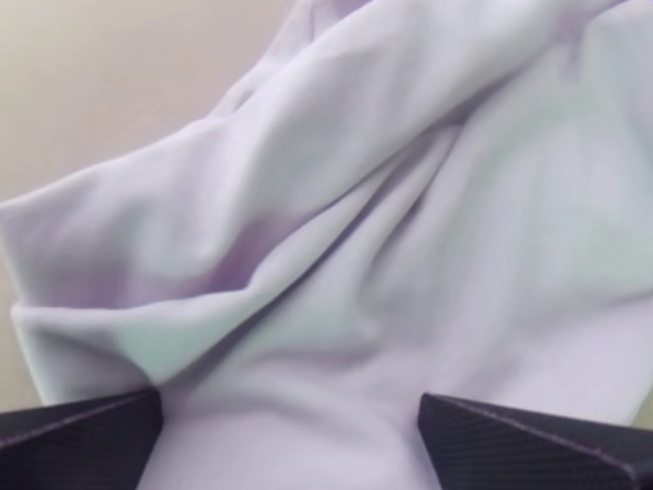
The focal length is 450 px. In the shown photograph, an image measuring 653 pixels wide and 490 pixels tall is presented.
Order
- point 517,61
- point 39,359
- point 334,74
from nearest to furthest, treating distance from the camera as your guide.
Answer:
1. point 39,359
2. point 334,74
3. point 517,61

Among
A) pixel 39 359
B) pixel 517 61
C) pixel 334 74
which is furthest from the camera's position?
pixel 517 61

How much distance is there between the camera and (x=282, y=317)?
10.5 cm

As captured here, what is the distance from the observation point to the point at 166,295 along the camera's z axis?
0.097 metres

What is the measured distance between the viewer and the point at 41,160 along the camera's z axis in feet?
0.380

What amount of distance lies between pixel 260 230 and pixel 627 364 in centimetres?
13.7

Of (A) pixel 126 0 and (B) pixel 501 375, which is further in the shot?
(A) pixel 126 0

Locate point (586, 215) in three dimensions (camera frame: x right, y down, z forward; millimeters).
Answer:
(90, -12, 134)

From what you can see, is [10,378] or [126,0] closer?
[10,378]

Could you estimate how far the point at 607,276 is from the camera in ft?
0.448

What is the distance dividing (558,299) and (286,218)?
3.56 inches

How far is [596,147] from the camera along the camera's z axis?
0.142 meters

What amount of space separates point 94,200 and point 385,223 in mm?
72

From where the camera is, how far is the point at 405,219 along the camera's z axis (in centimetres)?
11.8

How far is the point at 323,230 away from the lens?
0.352 feet

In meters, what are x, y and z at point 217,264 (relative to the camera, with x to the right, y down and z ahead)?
(-0.025, 0.004, 0.100)

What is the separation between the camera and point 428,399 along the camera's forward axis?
0.102 m

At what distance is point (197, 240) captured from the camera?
100 mm

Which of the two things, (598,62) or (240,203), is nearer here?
(240,203)

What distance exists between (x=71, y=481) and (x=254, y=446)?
0.050m

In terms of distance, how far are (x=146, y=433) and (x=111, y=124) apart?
0.317 feet

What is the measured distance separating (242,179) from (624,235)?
0.445 feet

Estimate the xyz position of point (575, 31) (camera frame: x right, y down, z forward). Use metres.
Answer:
(0.100, -0.087, 0.142)
